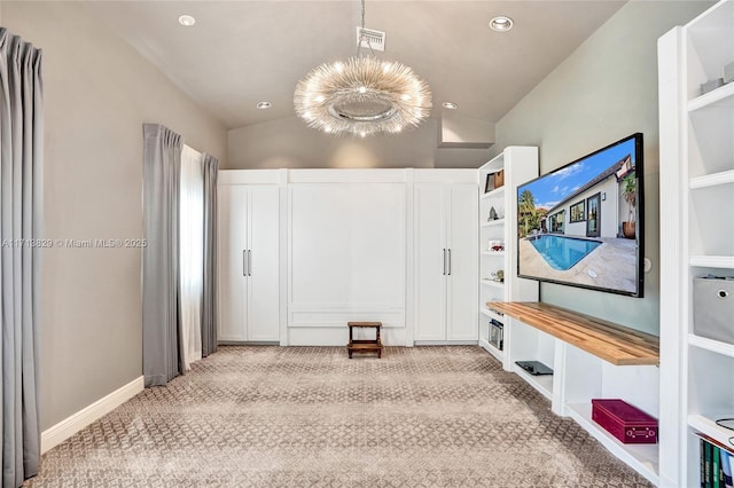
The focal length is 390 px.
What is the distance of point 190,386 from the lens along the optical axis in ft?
11.3

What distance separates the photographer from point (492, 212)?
4492mm

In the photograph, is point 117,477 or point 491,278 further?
point 491,278

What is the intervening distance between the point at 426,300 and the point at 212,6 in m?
3.64

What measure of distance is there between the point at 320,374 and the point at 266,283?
153 cm

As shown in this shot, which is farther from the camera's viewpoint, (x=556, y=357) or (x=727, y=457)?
(x=556, y=357)

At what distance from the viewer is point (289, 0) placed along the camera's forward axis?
297 centimetres

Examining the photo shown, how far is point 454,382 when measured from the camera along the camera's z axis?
11.7ft

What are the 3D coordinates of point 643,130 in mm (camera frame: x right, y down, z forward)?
(1721, -709, 2441)

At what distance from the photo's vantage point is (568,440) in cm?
249

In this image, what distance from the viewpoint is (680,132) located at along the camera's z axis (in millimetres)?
1772

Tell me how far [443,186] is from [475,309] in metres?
1.57

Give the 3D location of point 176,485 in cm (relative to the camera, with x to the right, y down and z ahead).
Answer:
(-99, 125, 203)

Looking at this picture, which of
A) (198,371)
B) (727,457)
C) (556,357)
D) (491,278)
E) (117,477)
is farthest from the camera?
(491,278)

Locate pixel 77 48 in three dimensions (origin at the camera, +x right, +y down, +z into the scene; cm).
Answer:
(-192, -130, 261)

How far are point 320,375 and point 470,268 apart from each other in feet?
7.35

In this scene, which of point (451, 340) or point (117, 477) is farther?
point (451, 340)

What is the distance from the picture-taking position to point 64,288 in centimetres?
251

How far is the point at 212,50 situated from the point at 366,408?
10.7 feet

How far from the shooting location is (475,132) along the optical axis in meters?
5.11

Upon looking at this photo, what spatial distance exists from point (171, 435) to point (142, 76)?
2.86 metres

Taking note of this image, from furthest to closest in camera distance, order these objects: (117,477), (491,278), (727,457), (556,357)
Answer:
(491,278)
(556,357)
(117,477)
(727,457)

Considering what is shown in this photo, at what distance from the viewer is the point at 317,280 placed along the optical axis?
4.87 m
